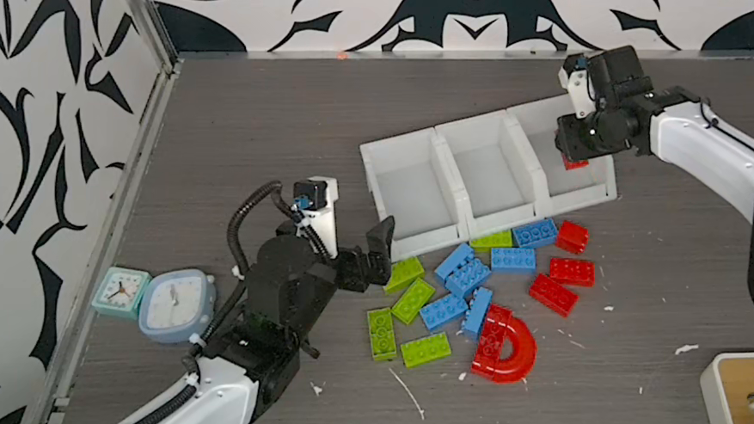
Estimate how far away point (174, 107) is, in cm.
120.9
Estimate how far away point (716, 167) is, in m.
0.633
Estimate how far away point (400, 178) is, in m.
1.042
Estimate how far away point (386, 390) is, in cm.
85.3
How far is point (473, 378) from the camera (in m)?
0.862
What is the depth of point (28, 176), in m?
0.888
